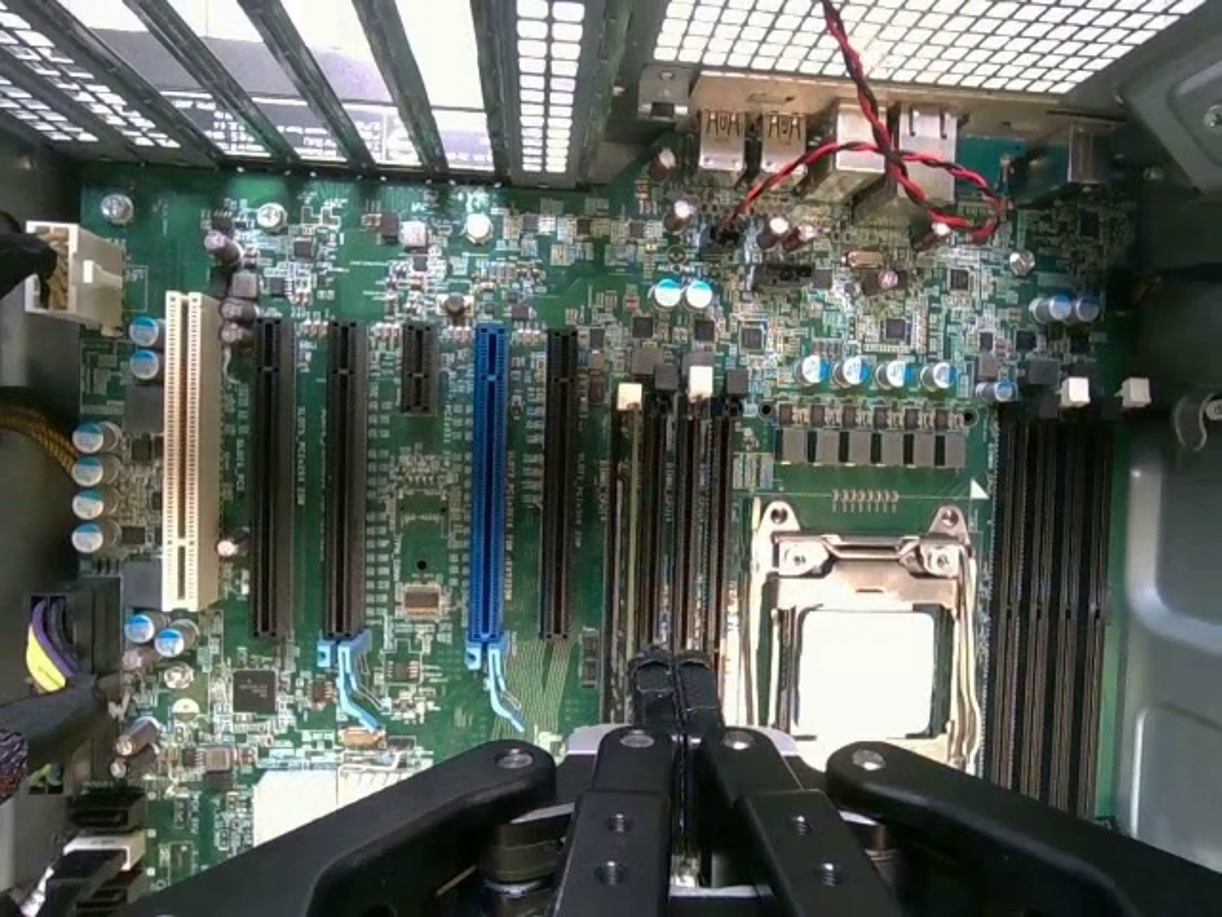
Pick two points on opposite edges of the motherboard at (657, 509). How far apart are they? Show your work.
Real size: about 26.8 cm
Edge pixels: (88, 529), (992, 498)
Apparent size = sqrt((992 - 88)^2 + (529 - 498)^2) = 905 px
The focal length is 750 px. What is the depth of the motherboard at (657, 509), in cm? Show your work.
Distance = focal length * real size / apparent size = 750 * 26.8 / 905 = 22.2 cm
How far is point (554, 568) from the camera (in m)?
0.217
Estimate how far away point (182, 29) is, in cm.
14.2
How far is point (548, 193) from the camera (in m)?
0.223
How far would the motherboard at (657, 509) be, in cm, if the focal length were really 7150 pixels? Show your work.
Distance = focal length * real size / apparent size = 7150 * 26.8 / 905 = 211.7 cm
